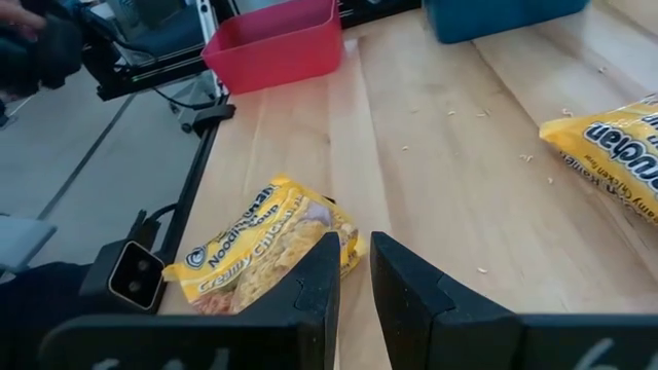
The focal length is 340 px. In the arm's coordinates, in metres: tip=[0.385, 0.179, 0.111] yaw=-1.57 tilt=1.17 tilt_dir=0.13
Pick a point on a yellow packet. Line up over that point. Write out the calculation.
Yellow packet: at (231, 268)
Where the gripper would land: (406, 365)
Error right in the image ≈ -0.106 m
Error up in the image ≈ 0.061 m
Image right, in the arm's axes = (cos(yaw), sin(yaw)) = (cos(-1.57), sin(-1.57)) = (0.001, -1.000)
Image up, in the arm's axes = (-sin(yaw), cos(yaw)) = (1.000, 0.001)
Move = error right · image right + error up · image up = -0.106 · (0.001, -1.000) + 0.061 · (1.000, 0.001) = (0.061, 0.106) m
Target = tip + move = (0.385, 0.179) + (0.061, 0.106) = (0.446, 0.285) m
Length of the move = √(0.061² + 0.106²) = 0.122 m
Lined up before the move (within 0.02 m)? 0.122 ≥ 0.02, so no
